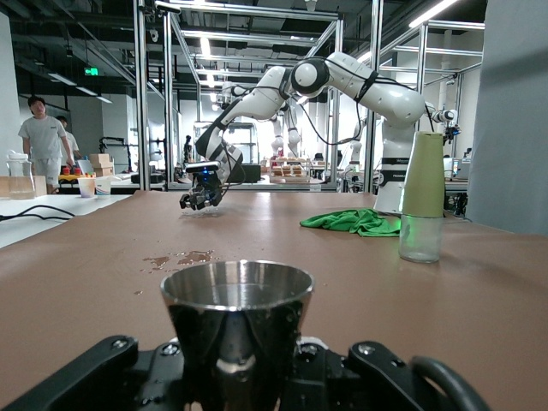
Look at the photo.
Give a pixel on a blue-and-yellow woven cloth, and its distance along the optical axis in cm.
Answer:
Not visible
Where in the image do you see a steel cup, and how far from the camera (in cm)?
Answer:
[237, 312], 8.4 centimeters
